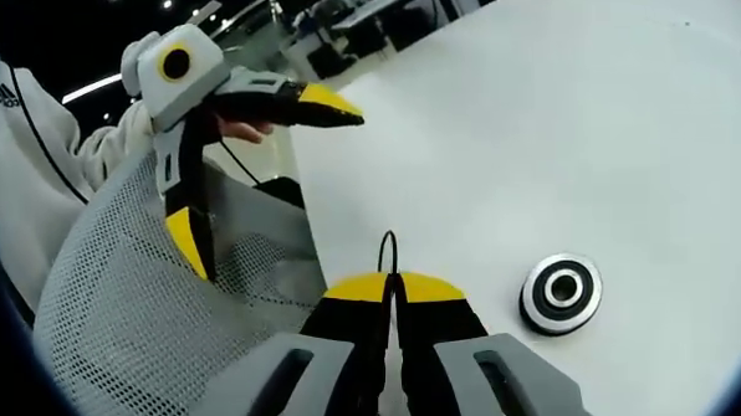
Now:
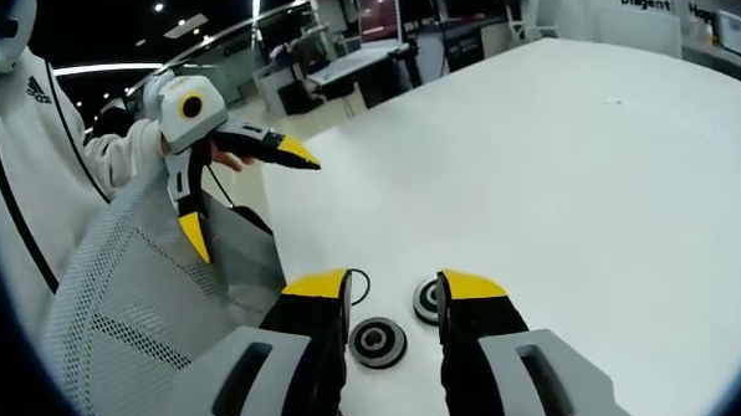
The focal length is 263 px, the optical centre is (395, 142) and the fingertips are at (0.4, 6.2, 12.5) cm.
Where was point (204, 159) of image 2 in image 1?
[208, 136]
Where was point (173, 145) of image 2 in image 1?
[159, 121]
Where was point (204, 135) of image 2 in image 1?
[200, 102]
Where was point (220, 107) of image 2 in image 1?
[217, 60]
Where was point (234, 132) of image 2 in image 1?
[239, 90]
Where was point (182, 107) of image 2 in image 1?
[162, 66]
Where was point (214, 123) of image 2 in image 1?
[211, 83]
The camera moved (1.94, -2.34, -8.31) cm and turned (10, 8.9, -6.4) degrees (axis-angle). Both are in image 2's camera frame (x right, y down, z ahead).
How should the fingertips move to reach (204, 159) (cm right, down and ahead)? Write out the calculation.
In image 1: (208, 136)
Lens distortion: large, but it mostly cancels out here
With the camera's turn undone = (208, 136) rotated by (-10, -8.9, 6.4) degrees = (137, 158)
Disparity in x = 137 - 204 = -67 px
Pixels from centre = 137 - 395 = -258 px
Depth = (focal length * move right - pixels from centre * move ahead) / disparity = (263 * 1.94 - (-258) * (-8.31)) / (-67) = (510.22 - 2143.98) / (-67) = -1633.76 / (-67) = 24.4 cm
Right of the camera ~ -21.9 cm
Down from the camera ~ 1.9 cm
From the fingertips = (right, down, depth) - fingertips = (-21.9, 1.9, 24.4) - (0.4, 6.2, 12.5) = (-22.3, -4.3, 11.9) cm
Would closing now pinch that exact spot? no
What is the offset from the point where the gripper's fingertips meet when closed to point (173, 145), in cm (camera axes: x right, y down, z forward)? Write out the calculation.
In image 1: (159, 121)
Lens distortion: too large to triangulate
Depth ~ 19.4 cm
Right of the camera ~ -22.2 cm
Down from the camera ~ 0.3 cm
From the fingertips = (right, down, depth) - fingertips = (-22.2, 0.3, 19.4) - (0.4, 6.2, 12.5) = (-22.6, -5.9, 6.9) cm
Would closing now pinch that exact spot? no
